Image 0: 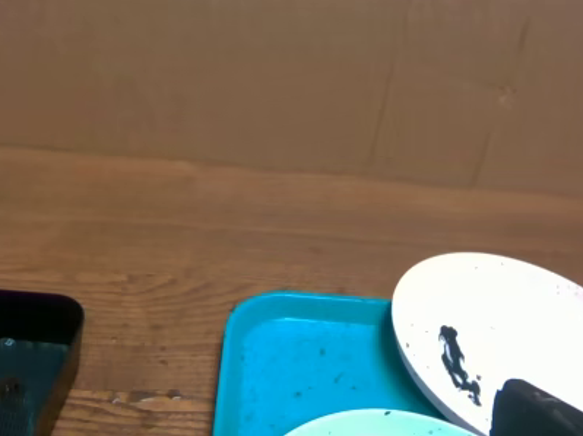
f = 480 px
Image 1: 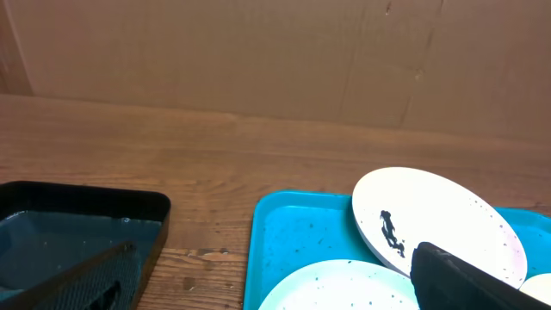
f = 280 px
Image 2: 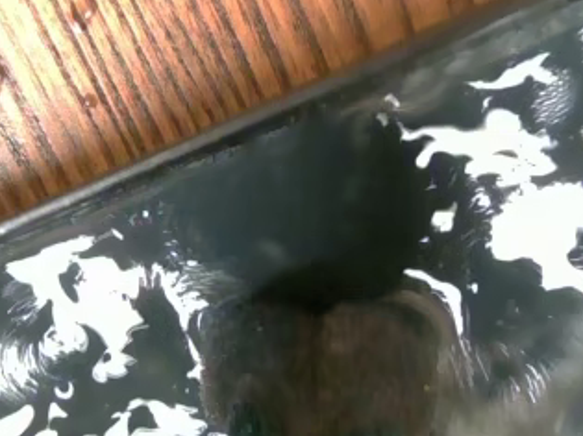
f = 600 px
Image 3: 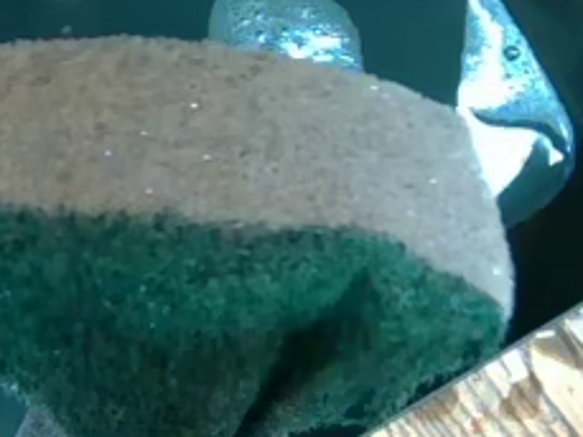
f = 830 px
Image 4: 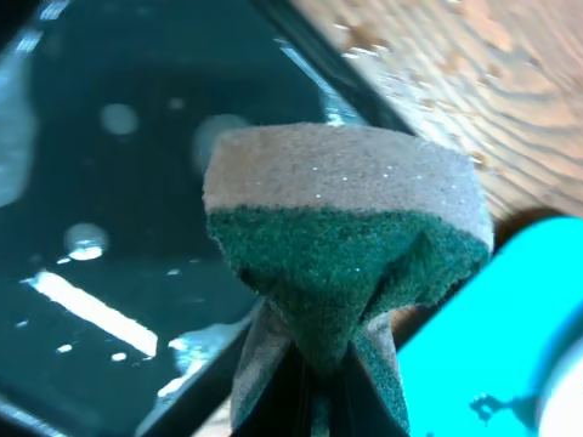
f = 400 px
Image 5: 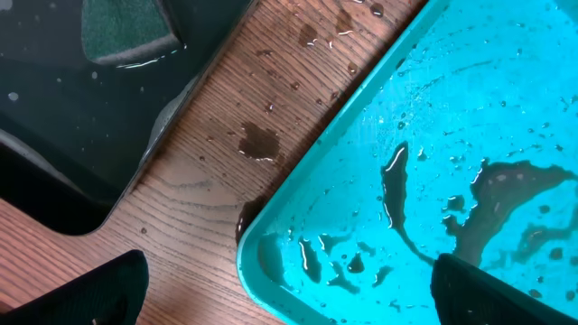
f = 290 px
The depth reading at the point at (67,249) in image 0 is 40.5 cm.
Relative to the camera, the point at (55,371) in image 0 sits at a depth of 28.4 cm.
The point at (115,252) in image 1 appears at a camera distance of 8.1 cm.
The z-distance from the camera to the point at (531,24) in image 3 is 21.2 cm.
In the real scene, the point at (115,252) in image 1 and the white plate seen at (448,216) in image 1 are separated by 38.5 cm, point to point.
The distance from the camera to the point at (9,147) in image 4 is 19.3 cm.
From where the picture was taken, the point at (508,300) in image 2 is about 8.4 cm away.
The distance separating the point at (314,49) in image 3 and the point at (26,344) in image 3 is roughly 15.5 cm.
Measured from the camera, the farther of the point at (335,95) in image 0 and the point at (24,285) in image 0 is the point at (335,95) in image 0.
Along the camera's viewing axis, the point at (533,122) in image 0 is 62.4 cm out.
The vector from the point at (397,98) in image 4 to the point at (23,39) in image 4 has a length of 17.9 cm.
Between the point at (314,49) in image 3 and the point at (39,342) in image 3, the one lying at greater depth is the point at (314,49) in image 3.
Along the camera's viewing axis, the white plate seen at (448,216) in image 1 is 35.4 cm out.
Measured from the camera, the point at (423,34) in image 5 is 18.9 cm away.
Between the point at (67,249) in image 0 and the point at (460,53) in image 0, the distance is 48.4 cm.
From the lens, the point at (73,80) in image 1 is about 57.2 cm away.
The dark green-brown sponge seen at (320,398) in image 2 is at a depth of 7.7 cm.
